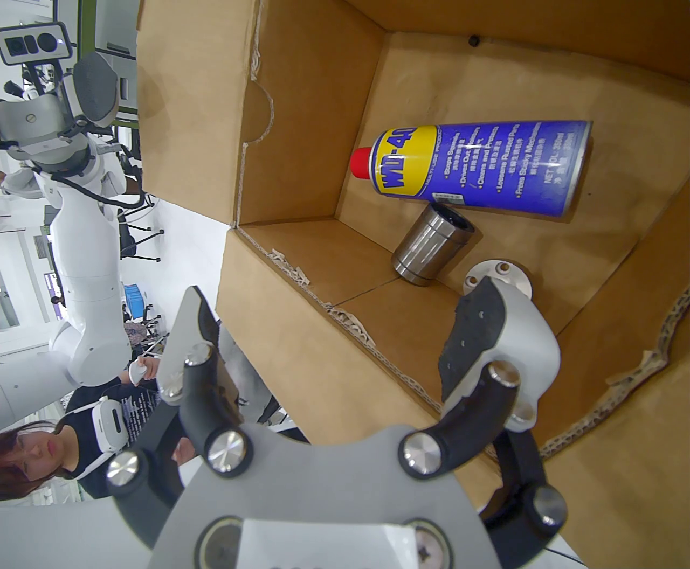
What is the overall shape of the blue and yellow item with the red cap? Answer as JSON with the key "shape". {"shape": "cylinder"}
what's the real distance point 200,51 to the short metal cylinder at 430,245 10.4 in.
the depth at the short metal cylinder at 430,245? 9.6 in.
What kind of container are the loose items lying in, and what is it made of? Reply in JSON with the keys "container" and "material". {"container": "box", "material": "cardboard"}
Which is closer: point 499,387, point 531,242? Point 499,387.
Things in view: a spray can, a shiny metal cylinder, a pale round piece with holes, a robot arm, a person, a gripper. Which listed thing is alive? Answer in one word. Person
